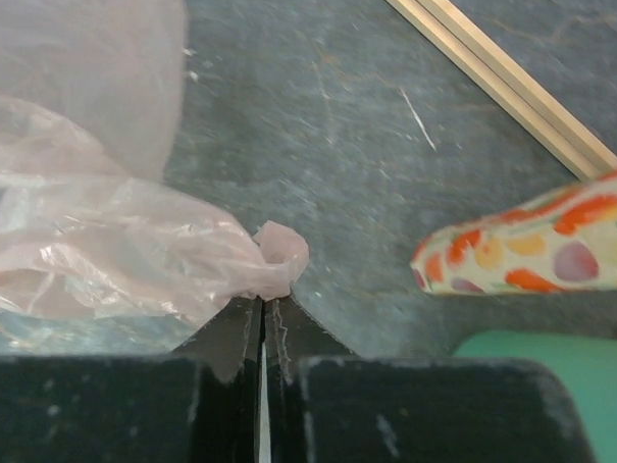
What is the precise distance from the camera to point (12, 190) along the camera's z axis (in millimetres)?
226

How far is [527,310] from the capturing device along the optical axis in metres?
0.435

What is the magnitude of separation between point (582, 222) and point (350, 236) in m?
0.220

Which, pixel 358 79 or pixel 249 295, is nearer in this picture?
pixel 249 295

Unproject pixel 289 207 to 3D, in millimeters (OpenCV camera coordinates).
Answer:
(-19, -22, 410)

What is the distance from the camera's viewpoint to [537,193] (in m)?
0.451

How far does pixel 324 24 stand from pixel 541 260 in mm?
314

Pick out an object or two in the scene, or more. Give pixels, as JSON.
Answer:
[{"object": "crinkled film", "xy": [73, 238]}]

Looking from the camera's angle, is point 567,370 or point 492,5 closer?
point 567,370

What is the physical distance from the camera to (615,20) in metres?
0.487

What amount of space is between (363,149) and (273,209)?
104 mm

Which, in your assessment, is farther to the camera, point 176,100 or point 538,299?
point 538,299

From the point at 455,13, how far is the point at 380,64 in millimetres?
77

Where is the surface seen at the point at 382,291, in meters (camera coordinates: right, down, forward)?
(0.068, 0.055, 0.415)

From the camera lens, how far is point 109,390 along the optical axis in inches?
1.21

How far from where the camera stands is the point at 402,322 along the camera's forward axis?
415mm

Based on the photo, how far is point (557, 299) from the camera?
441mm

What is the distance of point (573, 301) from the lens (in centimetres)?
44.4
